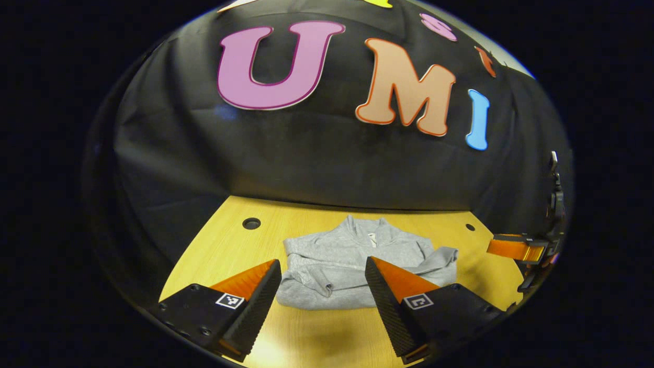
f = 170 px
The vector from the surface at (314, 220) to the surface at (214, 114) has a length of 44.5 centimetres.
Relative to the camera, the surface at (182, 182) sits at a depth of 39.6 centimetres.
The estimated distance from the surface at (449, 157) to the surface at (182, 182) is 89.7 centimetres.
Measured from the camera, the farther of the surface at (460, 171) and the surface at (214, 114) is the surface at (460, 171).
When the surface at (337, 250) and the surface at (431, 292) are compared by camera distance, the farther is the surface at (337, 250).
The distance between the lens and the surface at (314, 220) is 47.0 centimetres.
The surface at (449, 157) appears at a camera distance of 45.4 centimetres.
